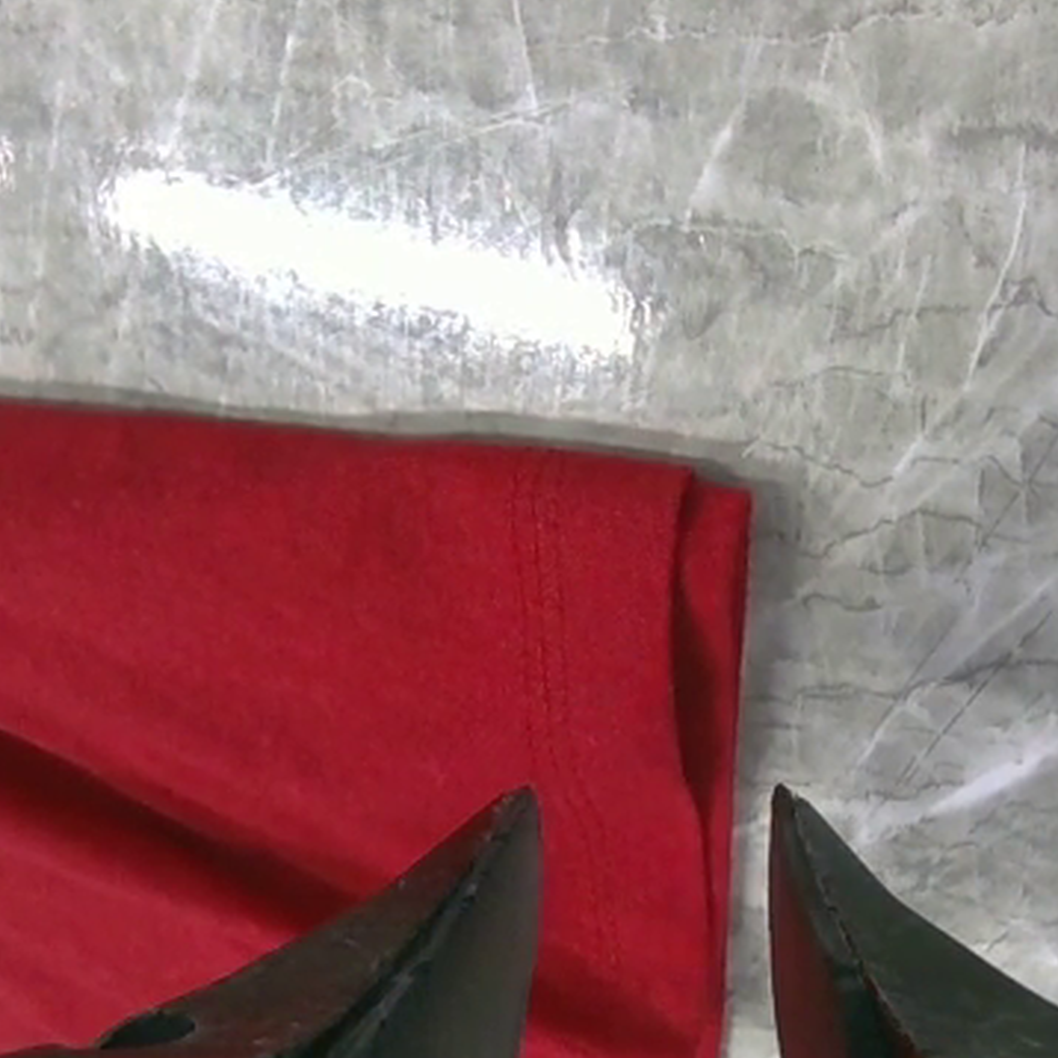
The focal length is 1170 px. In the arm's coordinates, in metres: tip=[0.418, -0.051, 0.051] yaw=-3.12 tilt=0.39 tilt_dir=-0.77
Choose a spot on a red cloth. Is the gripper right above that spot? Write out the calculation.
Red cloth: at (99, 695)
Where the gripper would land: (711, 696)
Error right in the image ≈ -0.113 m
Error up in the image ≈ -0.020 m
Image right, in the arm's axes = (cos(yaw), sin(yaw)) = (cos(-3.12), sin(-3.12)) = (-1.000, -0.022)
Image up, in the arm's axes = (-sin(yaw), cos(yaw)) = (0.022, -1.000)
Move = error right × image right + error up × image up = -0.113 × (-1.000, -0.022) + (-0.020) × (0.022, -1.000) = (0.113, 0.022) m
New position = tip + move = (0.418, -0.051) + (0.113, 0.022) = (0.531, -0.029) m
Length of the move = √(0.113² + 0.022²) = 0.115 m
Lined up (within 0.02 m)? 0.115 ≥ 0.02, so no
